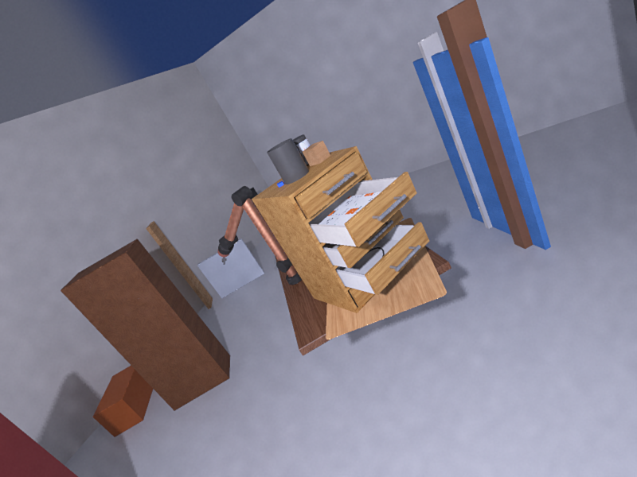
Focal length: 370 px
farther-by the spot at pixel (565, 229) vs the mug at (288, 161) ... 134.5 cm.
the block at (316, 153) camera range ... 120.0 cm.
the spot at pixel (366, 281) distance from viewpoint ... 106.2 cm.
